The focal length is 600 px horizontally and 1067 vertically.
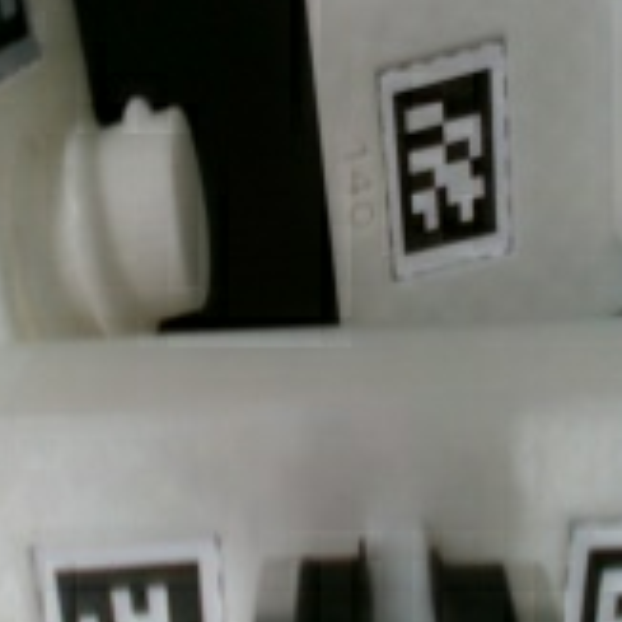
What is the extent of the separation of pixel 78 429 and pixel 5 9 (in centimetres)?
5.1

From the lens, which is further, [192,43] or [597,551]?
[192,43]

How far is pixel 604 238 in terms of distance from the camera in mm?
123

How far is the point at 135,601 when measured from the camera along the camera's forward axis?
7.9cm

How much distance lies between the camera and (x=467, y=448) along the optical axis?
7.2 centimetres

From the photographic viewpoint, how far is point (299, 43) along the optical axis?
0.422 feet

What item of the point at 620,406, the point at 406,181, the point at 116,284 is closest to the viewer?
the point at 620,406

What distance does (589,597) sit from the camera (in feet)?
0.250

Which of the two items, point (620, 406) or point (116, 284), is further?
point (116, 284)

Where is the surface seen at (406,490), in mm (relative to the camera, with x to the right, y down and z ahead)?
(12, 12, 74)

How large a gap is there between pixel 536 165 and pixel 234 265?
0.220 feet

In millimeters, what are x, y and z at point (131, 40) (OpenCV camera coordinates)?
(-37, -32, 129)

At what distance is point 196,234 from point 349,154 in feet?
0.112

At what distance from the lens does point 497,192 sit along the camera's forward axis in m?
0.122

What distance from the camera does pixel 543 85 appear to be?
117 mm

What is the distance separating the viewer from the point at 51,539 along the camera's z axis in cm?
7.7

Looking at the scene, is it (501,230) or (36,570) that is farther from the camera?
(501,230)

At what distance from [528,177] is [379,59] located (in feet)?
0.111

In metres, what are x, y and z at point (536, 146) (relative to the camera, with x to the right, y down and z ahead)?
(0.046, -0.019, 0.120)

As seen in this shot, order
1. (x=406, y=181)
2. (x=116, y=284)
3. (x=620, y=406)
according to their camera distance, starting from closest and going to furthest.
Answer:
(x=620, y=406)
(x=116, y=284)
(x=406, y=181)

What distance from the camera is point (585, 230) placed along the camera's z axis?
0.123 metres

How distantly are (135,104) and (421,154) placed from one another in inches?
2.15
